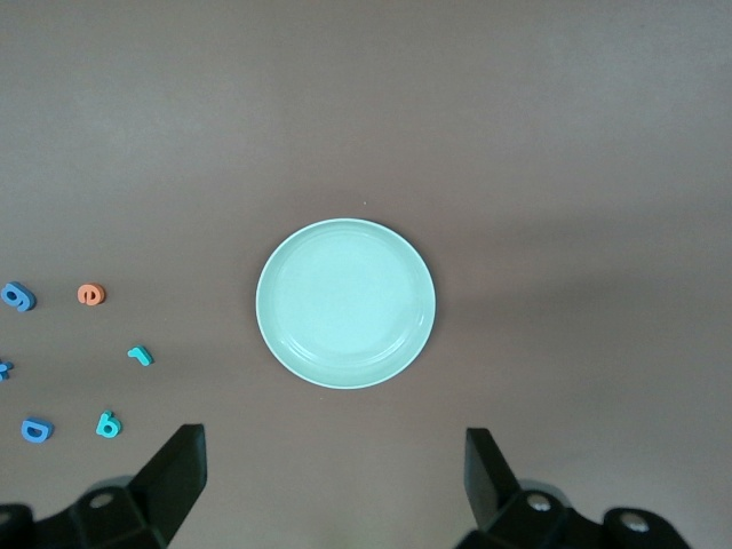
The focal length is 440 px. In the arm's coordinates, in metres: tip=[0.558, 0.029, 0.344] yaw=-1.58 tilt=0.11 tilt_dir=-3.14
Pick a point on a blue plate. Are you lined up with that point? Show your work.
Blue plate: pixel (344, 291)
Spot straight below the gripper: (355, 260)
Error right in the image: about -0.013 m
Error up in the image: about -0.036 m
Image right, in the arm's axes = (cos(yaw), sin(yaw)) = (cos(-1.58), sin(-1.58)) = (-0.009, -1.000)
Image up, in the arm's axes = (-sin(yaw), cos(yaw)) = (1.000, -0.009)
Move = error right * image right + error up * image up = -0.013 * (-0.009, -1.000) + (-0.036) * (1.000, -0.009) = (-0.036, 0.013) m
Target = tip + move = (0.558, 0.029) + (-0.036, 0.013) = (0.522, 0.042) m
Distance to move = sqrt((-0.036)^2 + 0.013^2) = 0.038 m
Lined up (within 0.02 m)? 0.038 >= 0.02, so no
